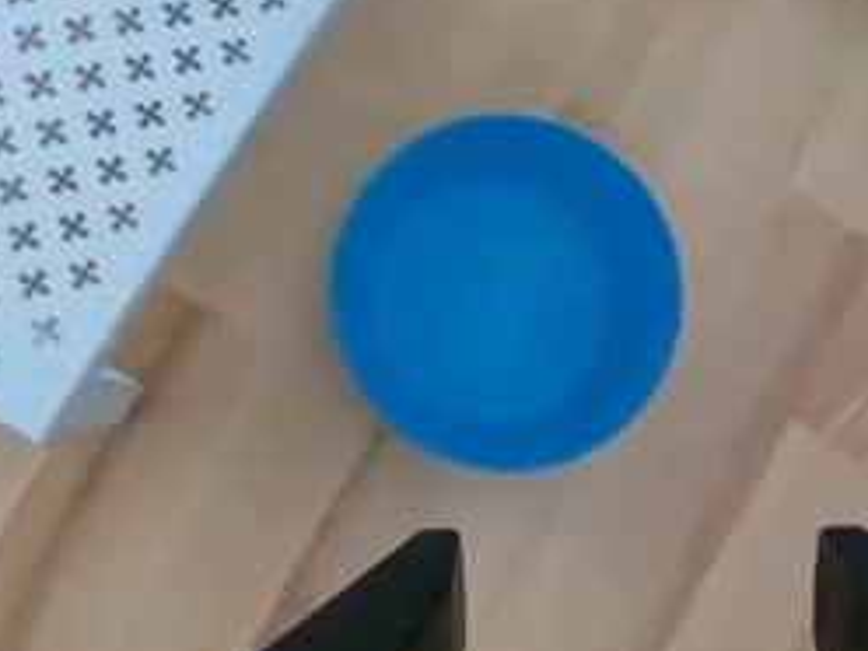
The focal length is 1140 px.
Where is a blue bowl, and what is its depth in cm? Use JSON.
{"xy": [509, 274], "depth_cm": 42.3}
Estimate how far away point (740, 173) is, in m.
0.449
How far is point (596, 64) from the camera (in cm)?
43.6
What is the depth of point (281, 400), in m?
0.408
